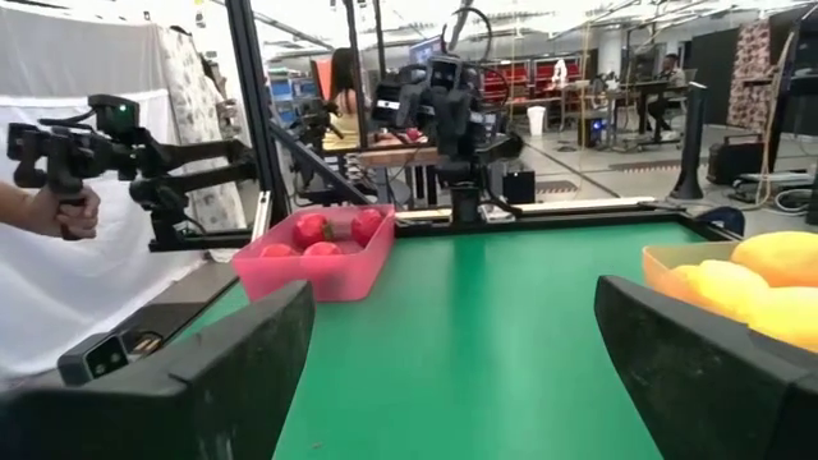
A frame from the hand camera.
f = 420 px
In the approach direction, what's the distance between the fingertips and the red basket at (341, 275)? About 39.0 centimetres, forward only.
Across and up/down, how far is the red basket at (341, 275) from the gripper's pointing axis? Move 9.6 centimetres to the left and 19.1 centimetres down.
